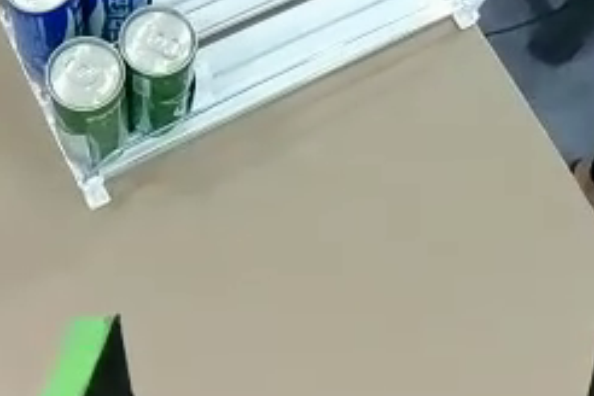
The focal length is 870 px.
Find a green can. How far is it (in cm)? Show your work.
Pixel: (85, 73)
Endpoints: (55, 101), (125, 98)
Apparent span = sqrt((125 - 55)^2 + (101 - 98)^2) = 70 px
Real span ≈ 4.6 cm
Distance = focal length * real span / apparent span = 870 * 4.6 / 70 = 57.2 cm
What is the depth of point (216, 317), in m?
0.64
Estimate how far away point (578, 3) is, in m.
1.67
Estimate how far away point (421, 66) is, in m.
0.75
